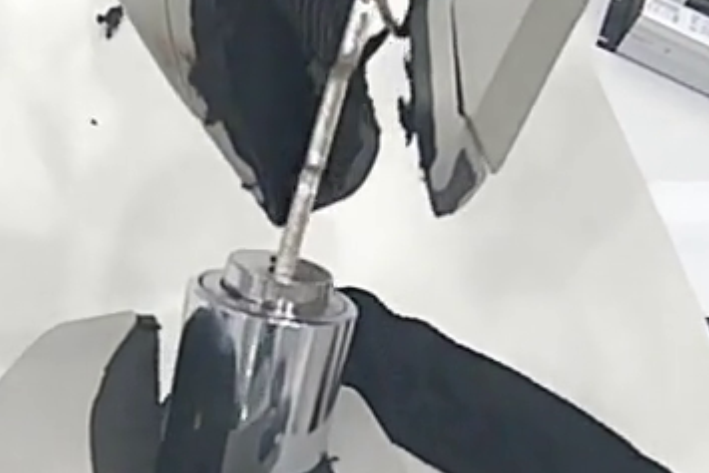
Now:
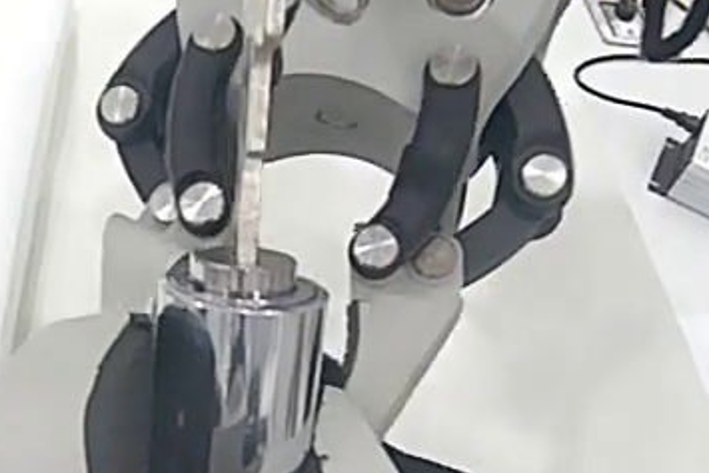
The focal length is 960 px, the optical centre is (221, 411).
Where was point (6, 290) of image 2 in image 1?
out of view
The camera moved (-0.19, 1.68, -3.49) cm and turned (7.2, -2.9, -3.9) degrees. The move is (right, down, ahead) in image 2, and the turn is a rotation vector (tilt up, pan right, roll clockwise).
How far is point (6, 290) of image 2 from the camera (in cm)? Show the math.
Same point in image 1: out of view, so can't triangulate
Estimated depth ≈ 25.9 cm
